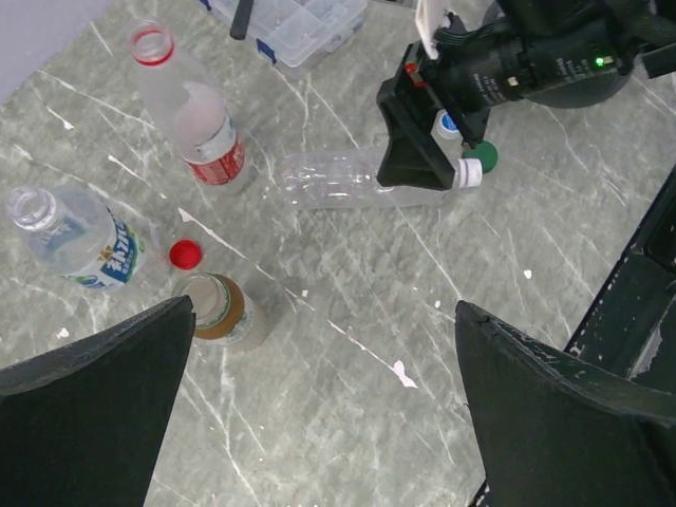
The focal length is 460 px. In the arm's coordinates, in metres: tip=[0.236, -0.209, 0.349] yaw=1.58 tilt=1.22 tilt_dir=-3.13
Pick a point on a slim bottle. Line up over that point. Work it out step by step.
Slim bottle: at (82, 242)
Going straight down, the gripper lands at: (335, 379)
Offset right in the image ≈ -0.194 m
Offset up in the image ≈ 0.089 m
Image right, in the arm's axes = (cos(yaw), sin(yaw)) = (cos(1.58), sin(1.58)) = (-0.009, 1.000)
Image up, in the arm's axes = (-sin(yaw), cos(yaw)) = (-1.000, -0.009)
Move = offset right · image right + offset up · image up = -0.194 · (-0.009, 1.000) + 0.089 · (-1.000, -0.009) = (-0.087, -0.195) m
Target = tip + move = (0.236, -0.209) + (-0.087, -0.195) = (0.149, -0.404) m
Length of the move = √((-0.087)² + (-0.195)²) = 0.214 m
Lined up before the move (within 0.02 m)? 0.214 ≥ 0.02, so no
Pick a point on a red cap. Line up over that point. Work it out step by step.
Red cap: at (185, 254)
Going straight down, the gripper lands at: (335, 379)
Offset right in the image ≈ -0.166 m
Offset up in the image ≈ 0.131 m
Image right, in the arm's axes = (cos(yaw), sin(yaw)) = (cos(1.58), sin(1.58)) = (-0.009, 1.000)
Image up, in the arm's axes = (-sin(yaw), cos(yaw)) = (-1.000, -0.009)
Move = offset right · image right + offset up · image up = -0.166 · (-0.009, 1.000) + 0.131 · (-1.000, -0.009) = (-0.130, -0.167) m
Target = tip + move = (0.236, -0.209) + (-0.130, -0.167) = (0.106, -0.376) m
Length of the move = √((-0.130)² + (-0.167)²) = 0.212 m
Lined up before the move (within 0.02 m)? 0.212 ≥ 0.02, so no
